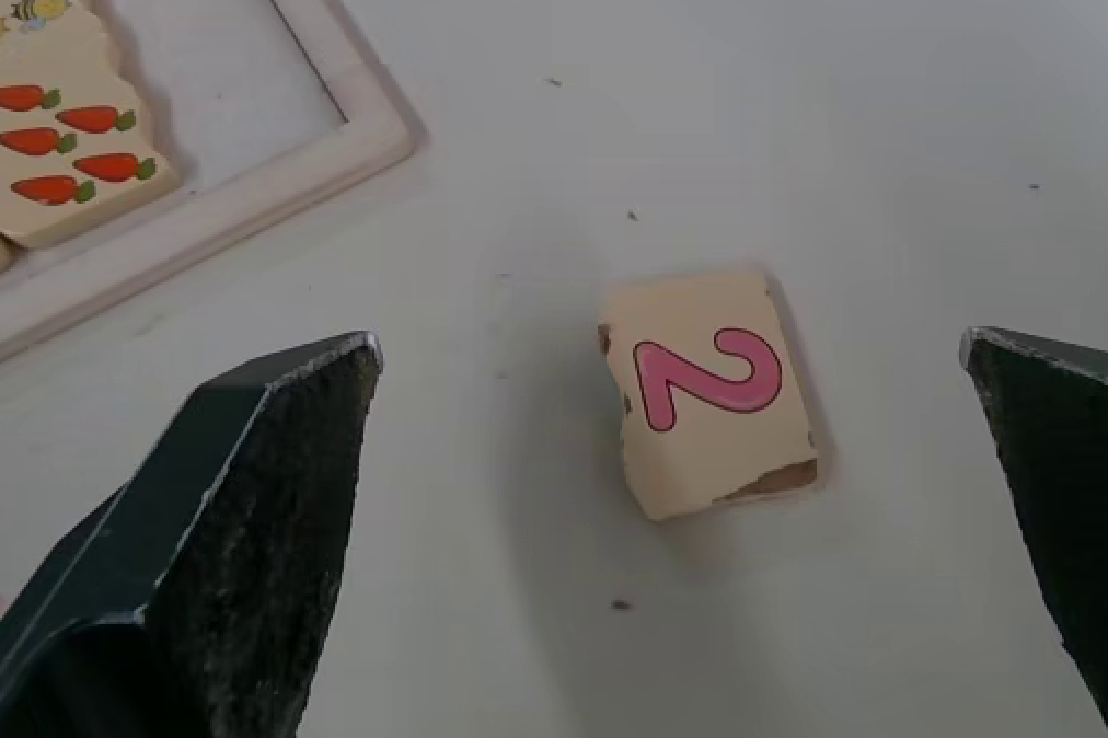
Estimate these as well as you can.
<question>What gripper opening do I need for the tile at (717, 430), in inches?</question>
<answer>1.0</answer>
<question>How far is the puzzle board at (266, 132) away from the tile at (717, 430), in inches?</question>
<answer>3.7</answer>
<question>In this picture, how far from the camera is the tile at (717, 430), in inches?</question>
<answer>4.8</answer>
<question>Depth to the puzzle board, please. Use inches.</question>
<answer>5.9</answer>
